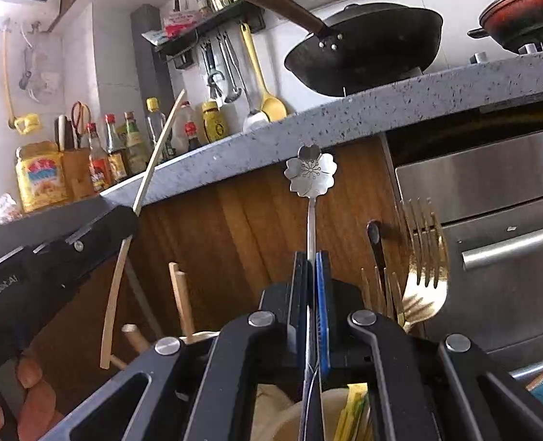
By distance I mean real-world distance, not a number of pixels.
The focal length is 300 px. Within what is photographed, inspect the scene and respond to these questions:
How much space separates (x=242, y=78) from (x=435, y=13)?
641 millimetres

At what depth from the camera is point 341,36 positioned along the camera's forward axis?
411mm

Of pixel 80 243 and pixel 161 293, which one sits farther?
pixel 161 293

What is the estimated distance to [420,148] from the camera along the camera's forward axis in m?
0.30

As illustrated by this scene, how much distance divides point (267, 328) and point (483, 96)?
0.28m

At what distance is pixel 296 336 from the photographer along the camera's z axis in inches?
3.03

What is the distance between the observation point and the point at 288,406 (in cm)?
15.4

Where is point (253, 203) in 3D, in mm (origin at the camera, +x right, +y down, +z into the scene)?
(-23, -21, 372)

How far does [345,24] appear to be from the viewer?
1.304 ft

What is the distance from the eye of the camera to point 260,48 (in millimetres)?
858

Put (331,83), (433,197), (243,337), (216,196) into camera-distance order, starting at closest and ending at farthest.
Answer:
(243,337)
(433,197)
(216,196)
(331,83)

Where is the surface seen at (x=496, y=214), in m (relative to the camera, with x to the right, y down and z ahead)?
(0.247, 0.000, 0.261)

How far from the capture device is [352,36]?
41.1 centimetres

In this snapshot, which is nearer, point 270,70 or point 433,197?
point 433,197

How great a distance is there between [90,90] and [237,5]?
572 mm

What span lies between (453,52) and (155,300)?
0.98 meters

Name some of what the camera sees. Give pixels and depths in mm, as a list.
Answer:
- dark utensil [374,235]: 313 mm

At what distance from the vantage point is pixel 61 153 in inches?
29.01
